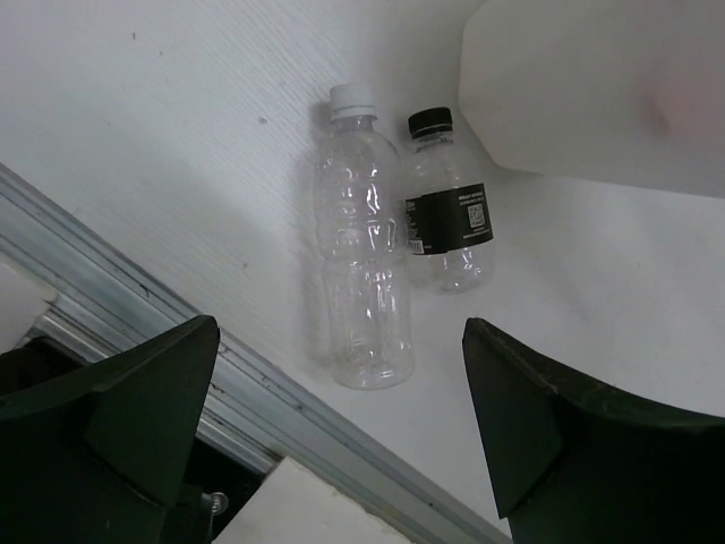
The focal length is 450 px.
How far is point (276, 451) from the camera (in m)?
0.366
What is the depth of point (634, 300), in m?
0.464
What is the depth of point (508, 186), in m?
0.388
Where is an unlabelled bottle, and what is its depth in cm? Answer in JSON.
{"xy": [360, 220], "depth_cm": 30.8}
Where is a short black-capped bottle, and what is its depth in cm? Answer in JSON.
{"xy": [446, 206], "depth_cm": 30.9}
